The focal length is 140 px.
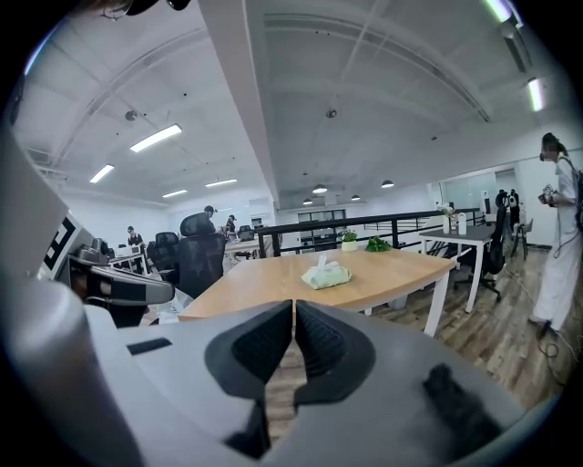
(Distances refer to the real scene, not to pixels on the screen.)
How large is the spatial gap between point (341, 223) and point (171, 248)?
1877 mm

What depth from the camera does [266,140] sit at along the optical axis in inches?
64.01

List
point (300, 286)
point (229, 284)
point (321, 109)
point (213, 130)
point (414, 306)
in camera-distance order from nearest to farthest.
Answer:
point (300, 286) → point (229, 284) → point (414, 306) → point (321, 109) → point (213, 130)

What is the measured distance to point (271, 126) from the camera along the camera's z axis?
2848mm

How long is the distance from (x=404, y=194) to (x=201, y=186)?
848.2cm

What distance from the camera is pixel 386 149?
12.291ft

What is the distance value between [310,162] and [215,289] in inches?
200.39

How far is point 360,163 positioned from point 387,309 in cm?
527.9

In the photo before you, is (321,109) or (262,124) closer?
(262,124)

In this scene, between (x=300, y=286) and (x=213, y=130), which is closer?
(x=300, y=286)

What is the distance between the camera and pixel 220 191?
5222 millimetres

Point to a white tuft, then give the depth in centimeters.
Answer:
(322, 262), 53.6 centimeters

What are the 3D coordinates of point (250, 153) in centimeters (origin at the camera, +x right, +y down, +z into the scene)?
(-151.8, -279.3, 427.4)

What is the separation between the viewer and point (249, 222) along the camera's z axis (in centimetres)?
555.9

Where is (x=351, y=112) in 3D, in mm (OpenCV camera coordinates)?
(1296, -2788, 2423)

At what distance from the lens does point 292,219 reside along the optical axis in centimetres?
747.3

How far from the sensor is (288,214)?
7.458 metres

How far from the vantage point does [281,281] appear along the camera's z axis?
620mm
